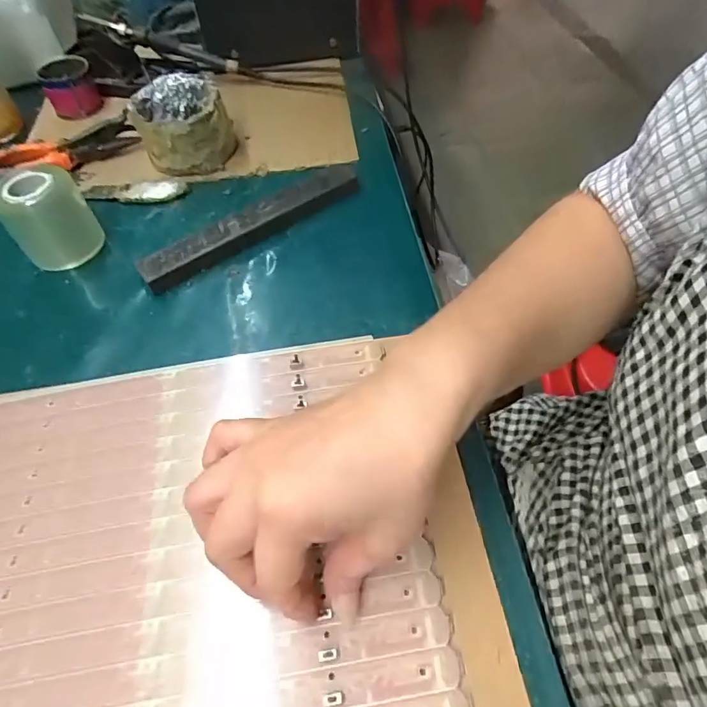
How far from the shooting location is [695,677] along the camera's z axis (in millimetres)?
181

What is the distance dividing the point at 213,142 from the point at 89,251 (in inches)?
6.21

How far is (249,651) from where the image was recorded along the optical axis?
0.771 feet

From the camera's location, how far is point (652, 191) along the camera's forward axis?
256 mm

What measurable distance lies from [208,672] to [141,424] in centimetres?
15.2

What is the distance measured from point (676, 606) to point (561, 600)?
0.102 meters

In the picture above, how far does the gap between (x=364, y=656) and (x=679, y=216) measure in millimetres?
268

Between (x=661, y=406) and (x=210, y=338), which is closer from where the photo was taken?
(x=661, y=406)

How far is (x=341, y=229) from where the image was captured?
1.416ft

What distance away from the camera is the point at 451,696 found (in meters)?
0.221

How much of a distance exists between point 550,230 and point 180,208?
336mm

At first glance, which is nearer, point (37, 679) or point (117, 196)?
point (37, 679)

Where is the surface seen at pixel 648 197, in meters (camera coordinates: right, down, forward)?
(0.159, -0.084, 0.259)

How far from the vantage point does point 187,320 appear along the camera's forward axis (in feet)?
1.259

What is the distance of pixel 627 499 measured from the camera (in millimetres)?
253

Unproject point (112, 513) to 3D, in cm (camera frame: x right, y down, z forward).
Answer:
(-14.0, 9.3, 28.0)

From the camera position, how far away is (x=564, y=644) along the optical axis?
0.265m

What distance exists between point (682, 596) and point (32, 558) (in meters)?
0.317

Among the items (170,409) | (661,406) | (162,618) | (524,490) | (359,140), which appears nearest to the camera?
(661,406)

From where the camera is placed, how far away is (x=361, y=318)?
36.7cm

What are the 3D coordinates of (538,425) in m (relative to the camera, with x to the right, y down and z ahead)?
(0.157, 0.061, 0.410)

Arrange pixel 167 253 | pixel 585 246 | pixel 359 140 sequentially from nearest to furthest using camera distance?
pixel 585 246 → pixel 167 253 → pixel 359 140

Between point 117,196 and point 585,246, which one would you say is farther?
point 117,196
